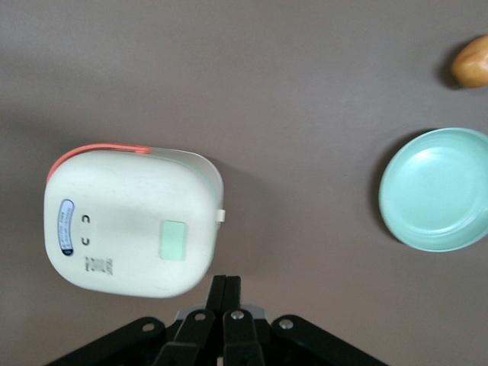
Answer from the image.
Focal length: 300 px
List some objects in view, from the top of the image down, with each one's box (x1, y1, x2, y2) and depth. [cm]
- light turquoise plate: [379, 128, 488, 252], 46.8 cm
- white plastic container: [44, 144, 225, 297], 30.3 cm

